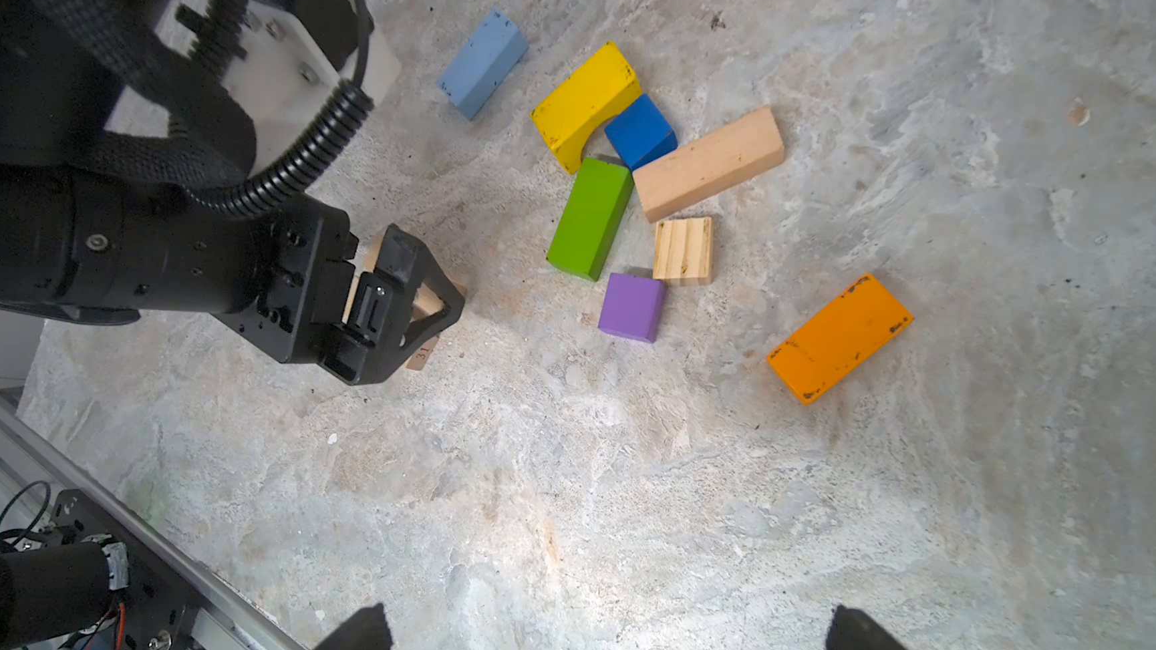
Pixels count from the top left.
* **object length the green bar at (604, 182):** 0.062 m
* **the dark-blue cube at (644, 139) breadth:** 0.030 m
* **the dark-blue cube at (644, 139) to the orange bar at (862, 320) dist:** 0.144 m
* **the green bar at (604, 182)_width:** 0.033 m
